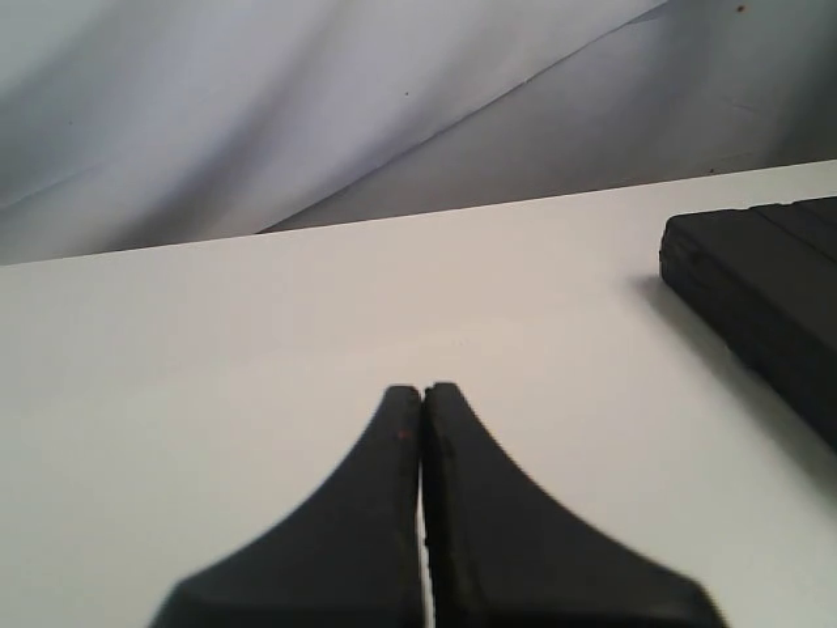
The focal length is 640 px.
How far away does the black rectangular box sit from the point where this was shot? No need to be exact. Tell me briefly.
Around 430 millimetres.

